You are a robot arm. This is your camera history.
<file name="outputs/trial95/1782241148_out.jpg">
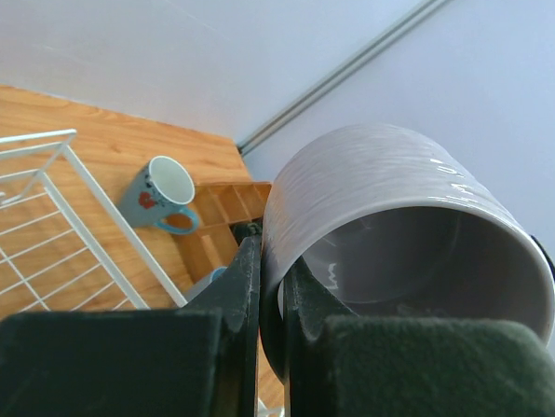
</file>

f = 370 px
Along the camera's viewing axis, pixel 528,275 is 4.8 inches out.
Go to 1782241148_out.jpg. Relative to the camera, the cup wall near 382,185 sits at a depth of 4.2 inches.
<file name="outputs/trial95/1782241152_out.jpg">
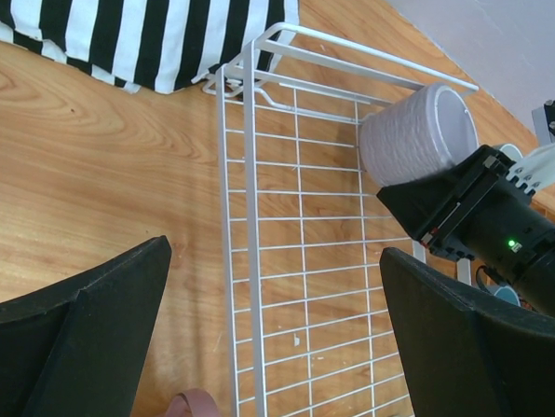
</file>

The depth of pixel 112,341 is 3.9 inches.
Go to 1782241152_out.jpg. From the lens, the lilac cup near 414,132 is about 13.1 inches away.
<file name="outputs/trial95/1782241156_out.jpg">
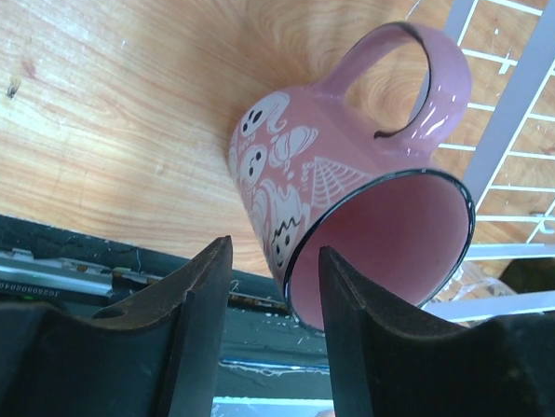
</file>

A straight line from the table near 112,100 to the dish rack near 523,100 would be 7.6 inches long.
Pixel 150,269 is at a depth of 11.3 inches.
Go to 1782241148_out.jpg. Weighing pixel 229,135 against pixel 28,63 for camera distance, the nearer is pixel 28,63.
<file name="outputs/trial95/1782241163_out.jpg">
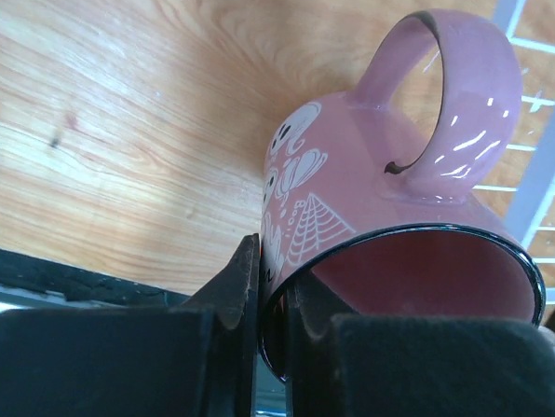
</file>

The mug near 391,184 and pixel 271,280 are 1.7 inches apart.
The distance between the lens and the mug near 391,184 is 3.9 inches.
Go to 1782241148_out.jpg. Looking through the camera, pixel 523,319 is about 4.9 inches away.
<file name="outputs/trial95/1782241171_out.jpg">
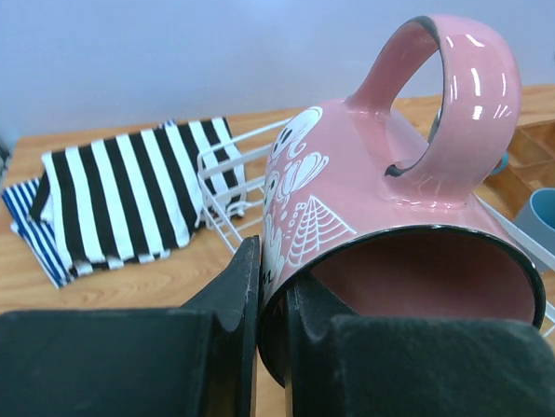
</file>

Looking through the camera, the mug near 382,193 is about 4.0 inches away.
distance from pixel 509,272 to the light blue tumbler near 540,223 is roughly 14.9 inches
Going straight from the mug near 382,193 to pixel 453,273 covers 2.1 inches.
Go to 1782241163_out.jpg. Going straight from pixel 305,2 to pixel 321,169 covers 4.6 inches.
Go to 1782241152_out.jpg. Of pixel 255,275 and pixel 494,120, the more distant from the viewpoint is pixel 494,120.
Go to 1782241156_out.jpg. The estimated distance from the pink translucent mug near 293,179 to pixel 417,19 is 5.9 inches.
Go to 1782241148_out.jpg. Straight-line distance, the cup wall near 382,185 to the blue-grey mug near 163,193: 19.0 inches.
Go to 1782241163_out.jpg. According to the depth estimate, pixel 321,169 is 4.7 inches from the camera.
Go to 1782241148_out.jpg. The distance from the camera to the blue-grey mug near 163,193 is 21.4 inches.
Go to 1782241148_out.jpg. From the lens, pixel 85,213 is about 20.1 inches away.
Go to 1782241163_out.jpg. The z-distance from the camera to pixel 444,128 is 3.2 inches.
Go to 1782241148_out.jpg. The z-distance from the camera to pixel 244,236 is 27.0 inches.
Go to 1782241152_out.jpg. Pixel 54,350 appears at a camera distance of 2.9 inches.
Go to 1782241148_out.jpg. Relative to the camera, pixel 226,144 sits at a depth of 37.4 inches.
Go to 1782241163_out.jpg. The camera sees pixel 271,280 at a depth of 4.1 inches.
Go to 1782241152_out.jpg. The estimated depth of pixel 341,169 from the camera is 17.6 inches.
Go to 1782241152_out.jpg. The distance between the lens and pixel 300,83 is 14.1 inches.
